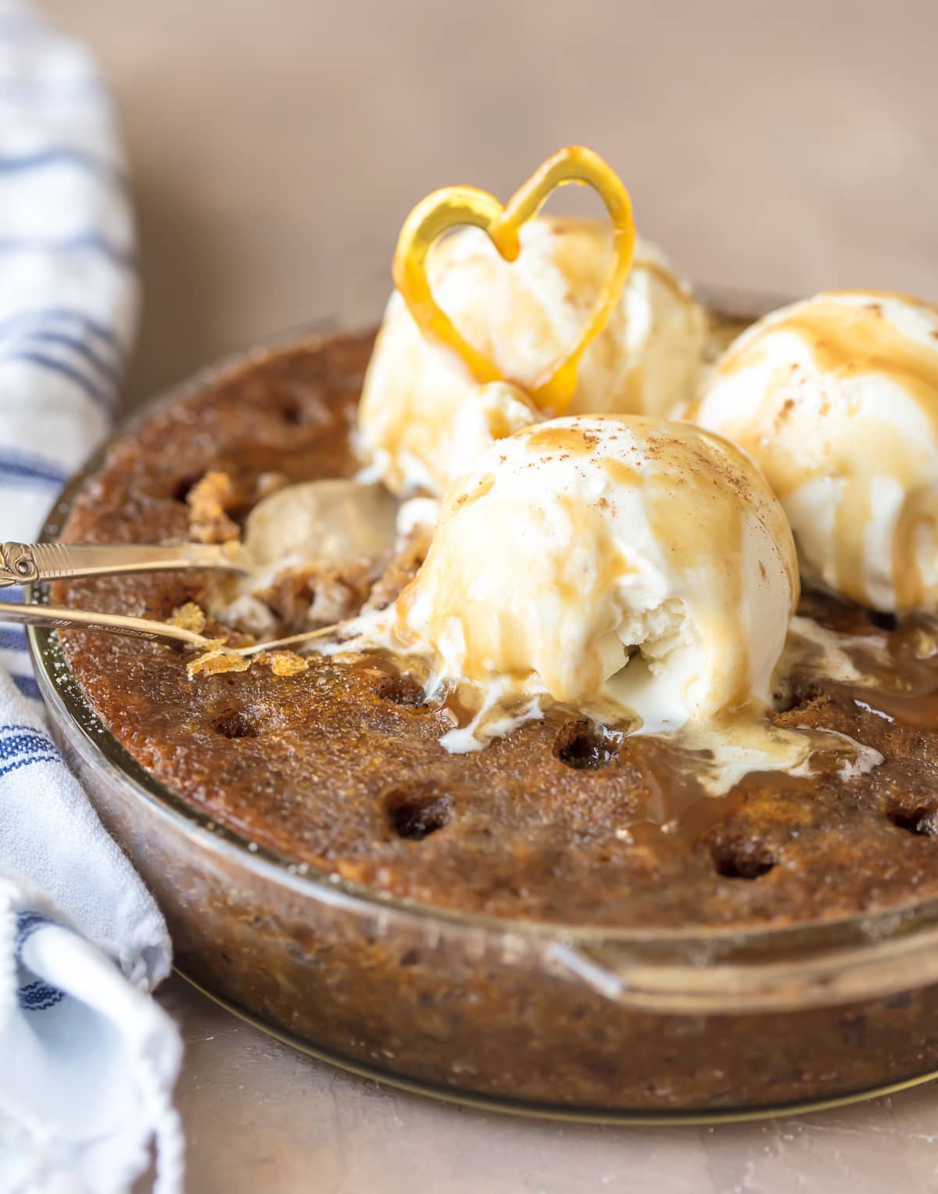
farther from lens, the cake crumb at (211, 509) or the scoop of vanilla ice cream at (605, 573) ... The cake crumb
est. length of the scoop of vanilla ice cream at (605, 573) ... 7.2 centimeters
